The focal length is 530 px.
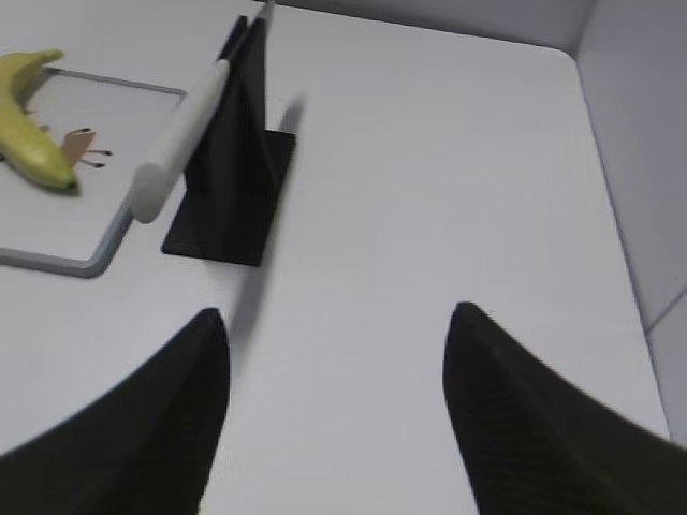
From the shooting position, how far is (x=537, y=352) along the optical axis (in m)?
0.392

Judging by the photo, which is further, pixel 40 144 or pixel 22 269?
pixel 40 144

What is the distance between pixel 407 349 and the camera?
0.383 m

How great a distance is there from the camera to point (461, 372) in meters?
0.109

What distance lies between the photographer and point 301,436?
0.337m

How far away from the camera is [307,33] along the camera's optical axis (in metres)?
0.619

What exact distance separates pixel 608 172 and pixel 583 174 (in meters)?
0.024

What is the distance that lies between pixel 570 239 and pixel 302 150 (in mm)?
255

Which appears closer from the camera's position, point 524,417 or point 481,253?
point 524,417

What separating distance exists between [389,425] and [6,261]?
0.300 metres

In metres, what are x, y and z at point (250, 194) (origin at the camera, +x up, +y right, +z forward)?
(0.037, -0.081, 0.452)

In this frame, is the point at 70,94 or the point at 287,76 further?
the point at 287,76

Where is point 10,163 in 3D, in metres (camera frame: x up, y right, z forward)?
(0.063, -0.281, 0.445)

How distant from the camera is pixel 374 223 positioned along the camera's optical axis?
1.484 feet

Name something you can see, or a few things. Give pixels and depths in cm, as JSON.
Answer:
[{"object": "stand", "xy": [231, 193], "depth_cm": 40.0}, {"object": "grey wall", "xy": [644, 161], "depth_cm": 45.5}, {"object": "handle", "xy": [177, 141], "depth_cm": 28.2}]

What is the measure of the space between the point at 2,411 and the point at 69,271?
103 millimetres

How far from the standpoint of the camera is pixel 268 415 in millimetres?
343

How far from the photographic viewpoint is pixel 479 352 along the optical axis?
0.320 ft
